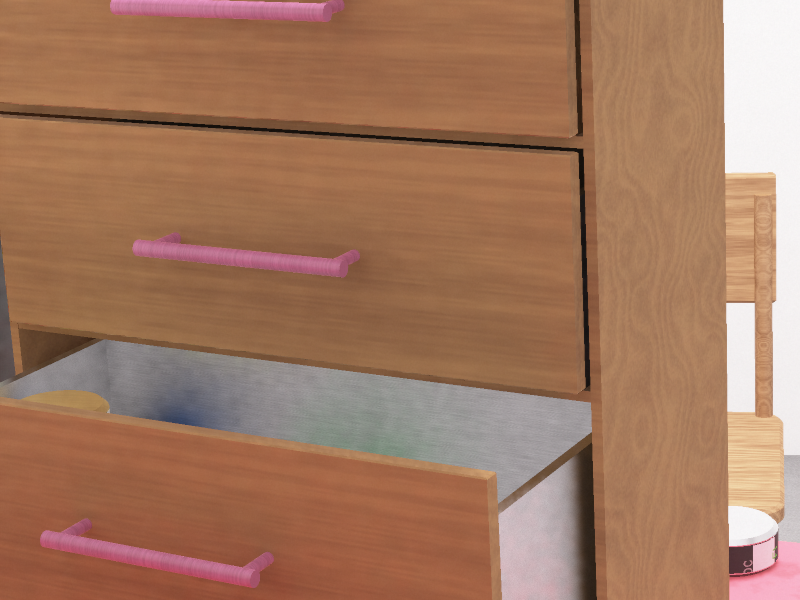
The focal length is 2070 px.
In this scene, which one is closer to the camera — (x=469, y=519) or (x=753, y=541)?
(x=469, y=519)

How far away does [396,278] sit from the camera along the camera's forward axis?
1314 millimetres

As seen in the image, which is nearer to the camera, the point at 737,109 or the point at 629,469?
the point at 629,469

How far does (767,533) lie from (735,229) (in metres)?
1.46

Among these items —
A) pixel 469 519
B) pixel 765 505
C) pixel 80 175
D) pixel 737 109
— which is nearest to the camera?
pixel 469 519

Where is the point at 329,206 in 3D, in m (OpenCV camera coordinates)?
(-0.045, -0.060, 1.325)

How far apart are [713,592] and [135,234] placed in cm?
48.3

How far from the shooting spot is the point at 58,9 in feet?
4.57

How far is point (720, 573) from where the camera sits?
1492 millimetres

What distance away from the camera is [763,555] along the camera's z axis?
1790 millimetres

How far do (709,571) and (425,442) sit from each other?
0.733 feet

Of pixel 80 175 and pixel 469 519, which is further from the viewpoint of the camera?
pixel 80 175

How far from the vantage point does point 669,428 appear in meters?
1.38

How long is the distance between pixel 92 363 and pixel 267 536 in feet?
1.14

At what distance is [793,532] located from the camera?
398.2cm

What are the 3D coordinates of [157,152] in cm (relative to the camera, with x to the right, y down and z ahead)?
(-16.2, -9.8, 138.2)

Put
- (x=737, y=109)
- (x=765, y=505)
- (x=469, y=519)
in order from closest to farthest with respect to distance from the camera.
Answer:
1. (x=469, y=519)
2. (x=765, y=505)
3. (x=737, y=109)

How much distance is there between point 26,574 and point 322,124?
36.0 cm

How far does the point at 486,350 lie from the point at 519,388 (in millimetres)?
34

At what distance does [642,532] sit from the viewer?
135.5 cm

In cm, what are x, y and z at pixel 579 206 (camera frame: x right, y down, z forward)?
(10.8, -5.6, 124.8)

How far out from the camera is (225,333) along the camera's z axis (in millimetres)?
1395

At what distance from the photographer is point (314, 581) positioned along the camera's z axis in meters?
1.26
